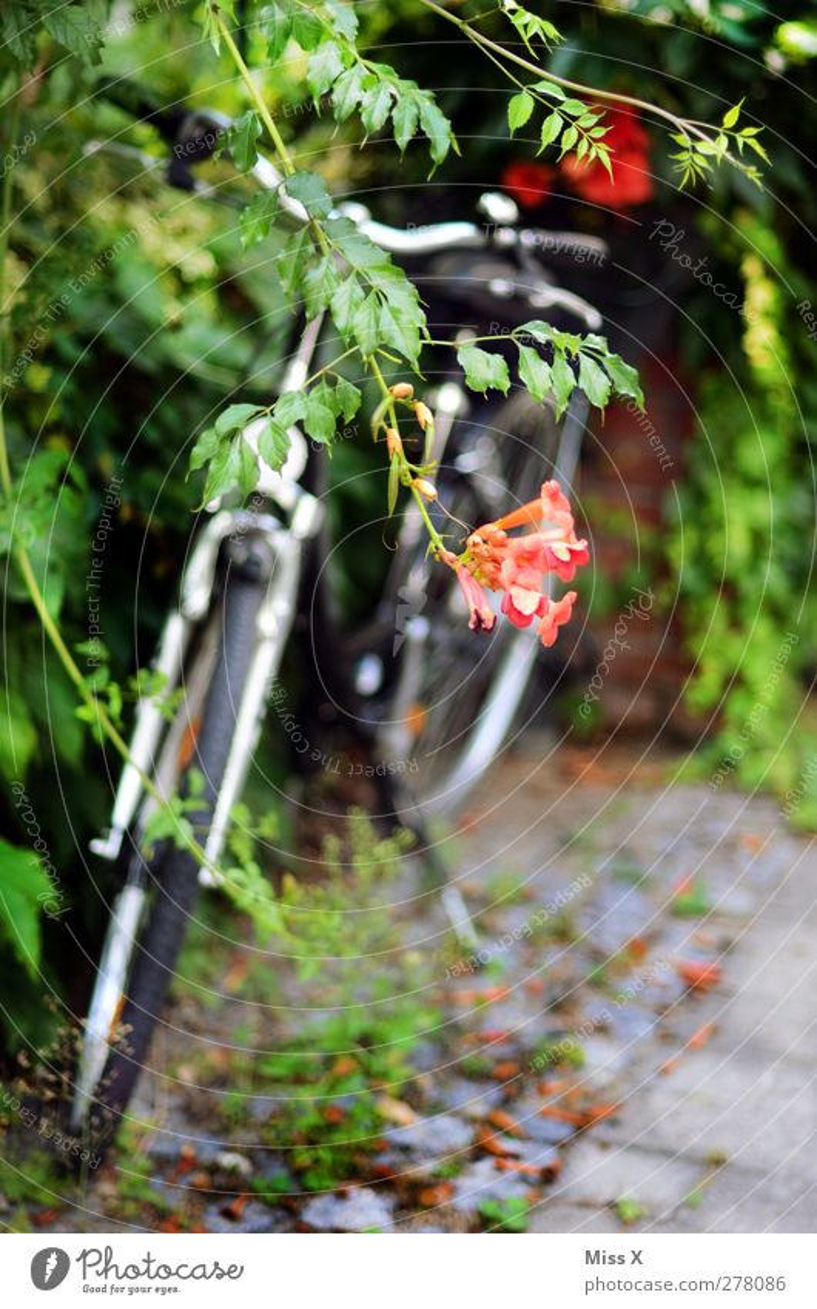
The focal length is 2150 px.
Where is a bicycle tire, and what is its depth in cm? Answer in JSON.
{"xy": [178, 865], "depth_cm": 219.7}
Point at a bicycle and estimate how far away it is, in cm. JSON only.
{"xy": [262, 619], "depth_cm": 228.9}
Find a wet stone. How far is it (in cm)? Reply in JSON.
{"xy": [350, 1212], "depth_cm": 217.4}
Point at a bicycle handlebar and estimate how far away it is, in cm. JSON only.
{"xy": [393, 241], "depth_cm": 224.6}
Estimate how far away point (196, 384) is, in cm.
254.8
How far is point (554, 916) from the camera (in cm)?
282.0
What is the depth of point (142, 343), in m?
2.430
